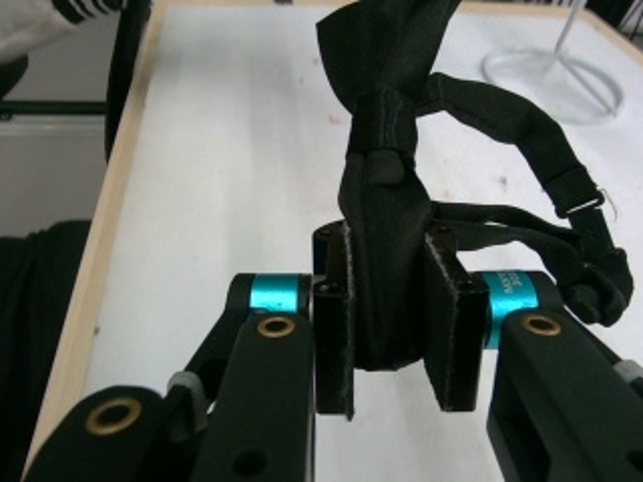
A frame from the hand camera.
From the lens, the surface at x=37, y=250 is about 0.395 m away.
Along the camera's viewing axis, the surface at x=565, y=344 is 0.062 m out.
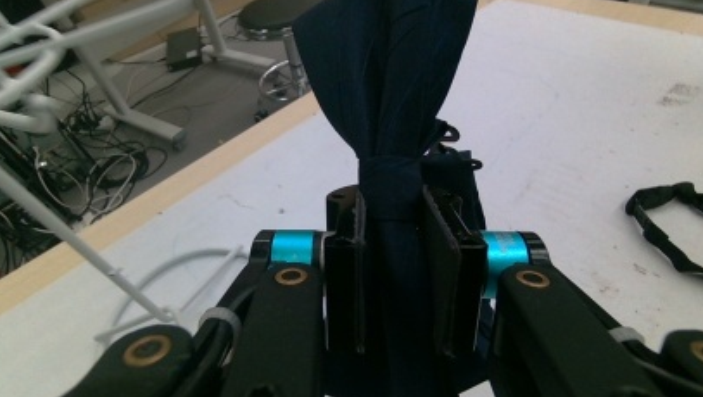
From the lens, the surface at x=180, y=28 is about 2.260 m away.
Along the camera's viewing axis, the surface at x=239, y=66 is 1.908 m out.
